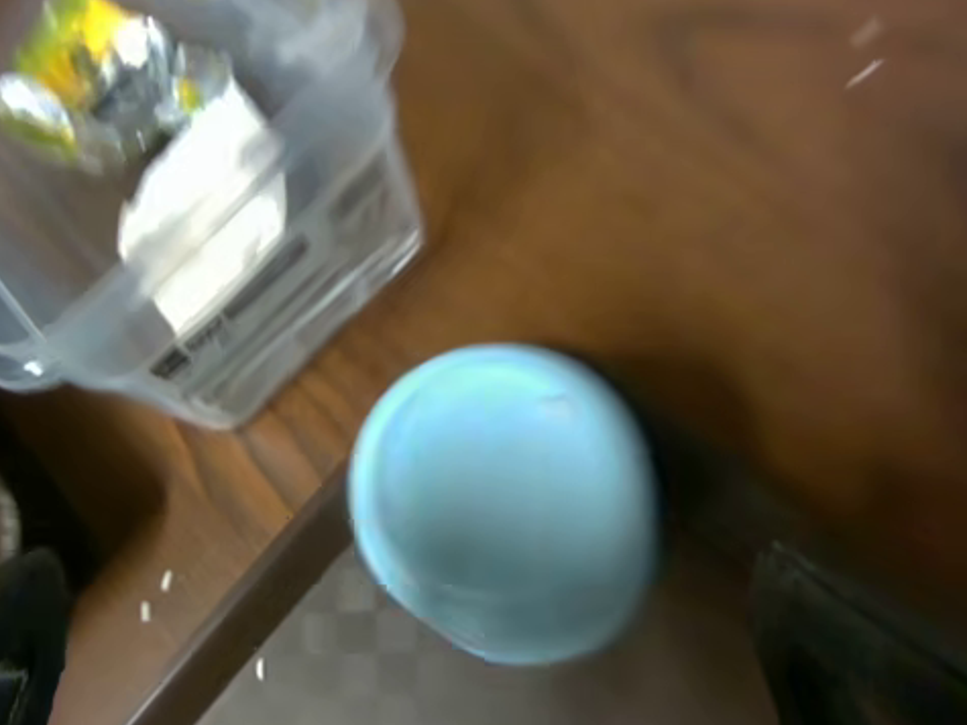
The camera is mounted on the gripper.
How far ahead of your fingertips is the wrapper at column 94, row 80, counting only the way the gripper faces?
24.5 cm more.

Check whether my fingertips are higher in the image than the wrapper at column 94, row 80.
No.

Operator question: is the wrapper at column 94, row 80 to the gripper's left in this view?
yes

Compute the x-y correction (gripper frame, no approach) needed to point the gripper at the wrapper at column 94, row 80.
The gripper should go 14.4 cm to the left and 6.4 cm up.

